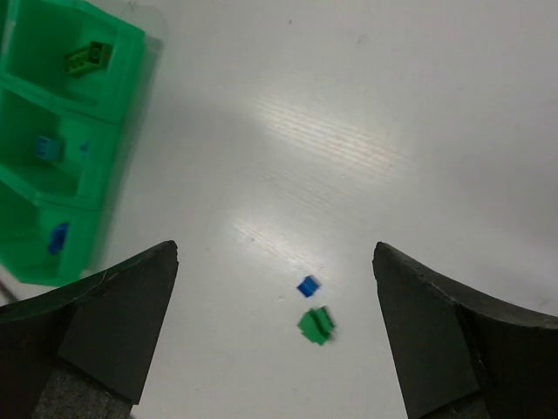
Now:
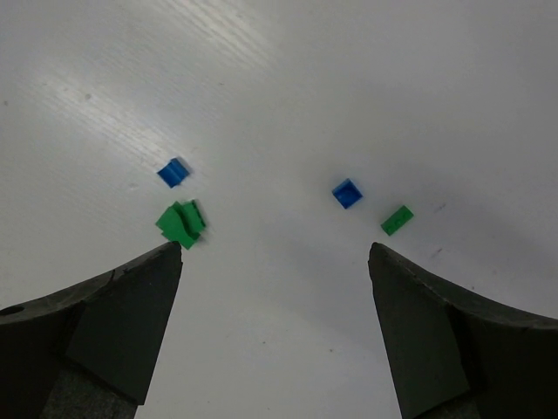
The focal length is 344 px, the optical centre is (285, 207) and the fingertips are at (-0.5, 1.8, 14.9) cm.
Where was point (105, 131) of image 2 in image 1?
[263, 261]
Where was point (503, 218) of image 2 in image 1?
out of view
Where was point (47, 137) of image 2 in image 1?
[228, 268]
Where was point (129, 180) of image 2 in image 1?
[278, 294]
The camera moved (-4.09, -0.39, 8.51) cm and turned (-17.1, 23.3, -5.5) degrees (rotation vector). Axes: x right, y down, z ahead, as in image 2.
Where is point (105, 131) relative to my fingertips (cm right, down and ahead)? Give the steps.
Match in image 1: (263, 261)
Lens distortion: small
Without the rotation = (263, 261) rotated by (17.1, -23.3, 5.5) degrees = (109, 146)
Disparity in y = 146 - 131 = 15 px
Pixels from centre = 146 - 207 = -61 px
Depth = (focal length * move down - pixels from centre * move ahead) / disparity = (344 * (-0.39) - (-61) * 8.51) / 15 = (-134.16 - (-519.11)) / 15 = 384.95 / 15 = 25.7 cm
Right of the camera ≈ -13.6 cm
Down from the camera ≈ -5.7 cm
Offset = (right, down, depth) - fingertips = (-13.6, -5.7, 25.7) - (-0.5, 1.8, 14.9) = (-13.1, -7.5, 10.8) cm
If I closed now, would that point be between the fingertips? no
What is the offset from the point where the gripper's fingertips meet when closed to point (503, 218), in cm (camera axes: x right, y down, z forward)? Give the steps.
Match in image 1: out of view, so can't triangulate
Depth by eye ≈ 25.6 cm
Right of the camera ≈ 16.4 cm
Down from the camera ≈ 0.8 cm
Offset = (right, down, depth) - fingertips = (16.4, 0.8, 25.6) - (-0.5, 1.8, 14.9) = (16.9, -1.0, 10.7) cm
If I closed now, would that point be between the fingertips? no
